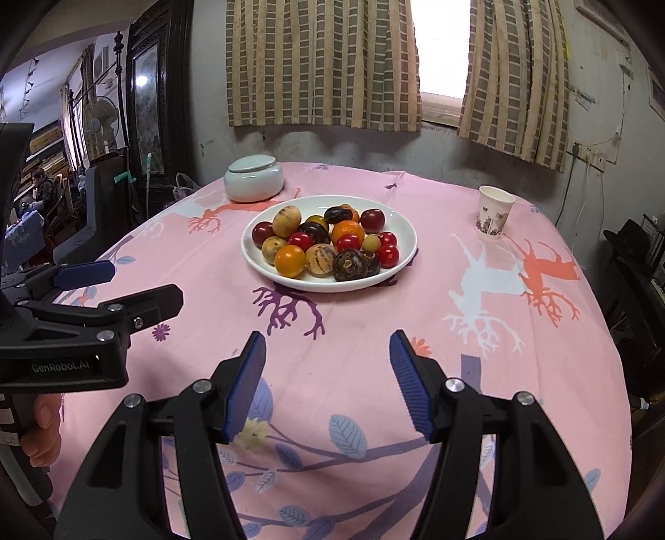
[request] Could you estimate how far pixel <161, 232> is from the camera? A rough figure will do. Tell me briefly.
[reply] Depth: 429 millimeters.
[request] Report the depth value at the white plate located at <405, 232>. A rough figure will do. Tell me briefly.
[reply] Somewhere near 378 millimeters.
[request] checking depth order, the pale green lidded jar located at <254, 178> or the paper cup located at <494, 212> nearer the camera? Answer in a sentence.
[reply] The paper cup is nearer the lens.
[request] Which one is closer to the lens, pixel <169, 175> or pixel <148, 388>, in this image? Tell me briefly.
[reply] Closer: pixel <148, 388>
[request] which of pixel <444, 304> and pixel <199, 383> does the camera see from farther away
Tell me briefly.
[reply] Looks like pixel <444, 304>.
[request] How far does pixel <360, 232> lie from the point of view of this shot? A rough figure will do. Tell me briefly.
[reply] Looks like 344 millimeters.
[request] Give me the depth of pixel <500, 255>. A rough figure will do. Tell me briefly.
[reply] Somewhere near 358 millimeters.
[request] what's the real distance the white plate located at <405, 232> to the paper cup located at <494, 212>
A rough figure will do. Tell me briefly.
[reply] About 176 millimeters.
